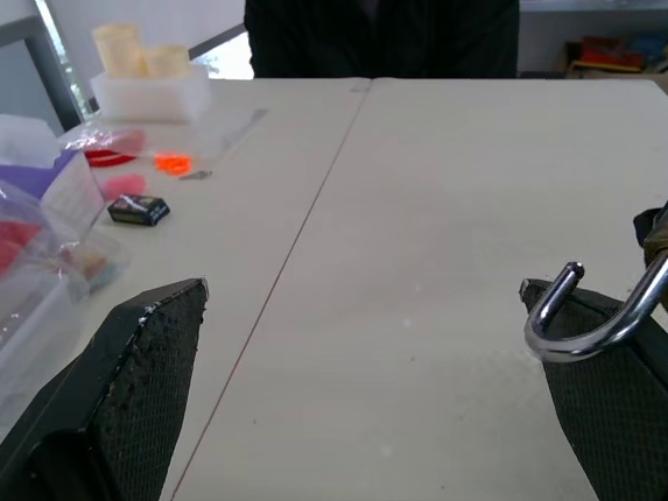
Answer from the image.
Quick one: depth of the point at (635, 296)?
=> I'd say 7 cm.
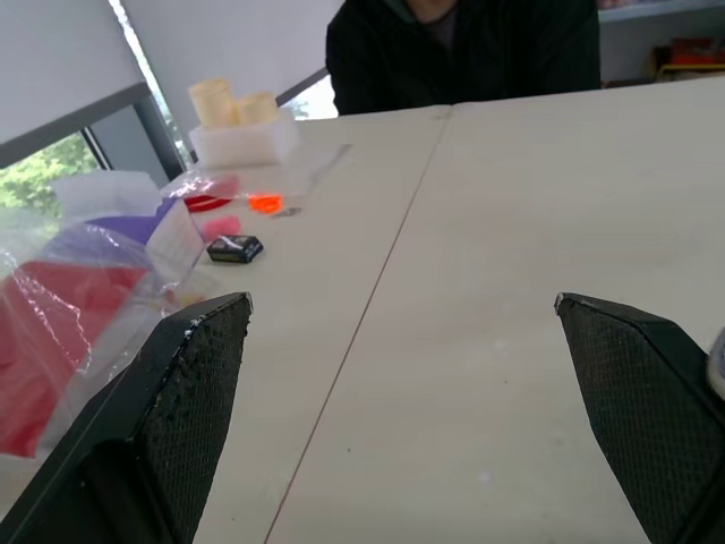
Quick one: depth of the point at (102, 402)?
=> I'd say 6 cm.
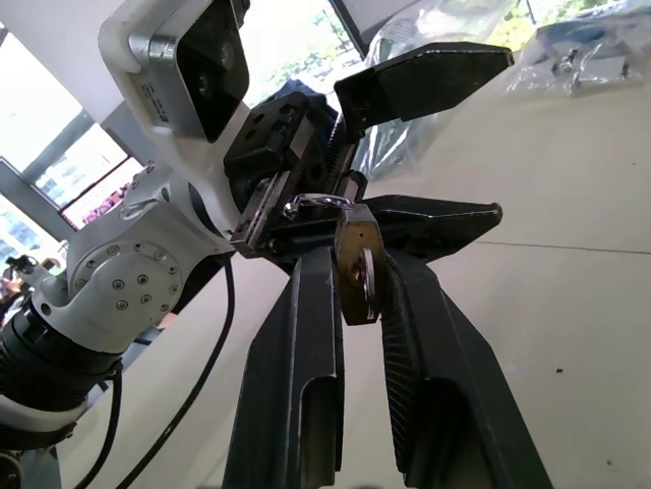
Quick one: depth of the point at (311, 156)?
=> I'd say 16 cm.
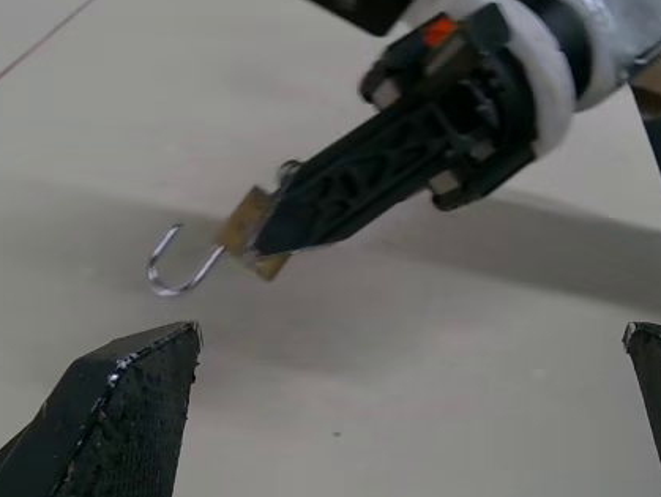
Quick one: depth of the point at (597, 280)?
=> I'd say 28 cm.
